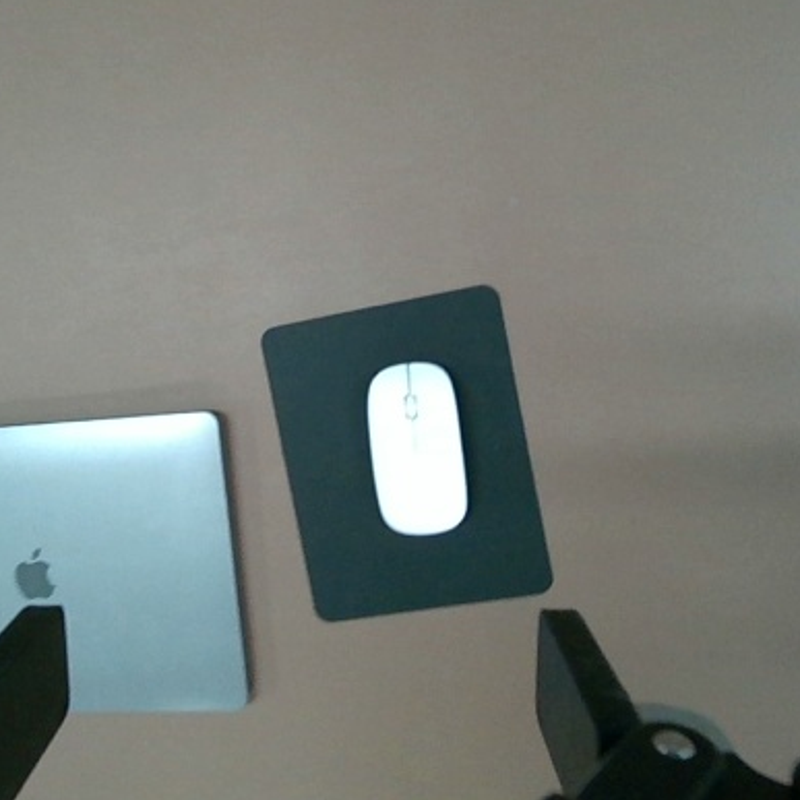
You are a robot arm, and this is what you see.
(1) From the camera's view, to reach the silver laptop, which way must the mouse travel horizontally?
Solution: left
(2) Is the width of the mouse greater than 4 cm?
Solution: yes
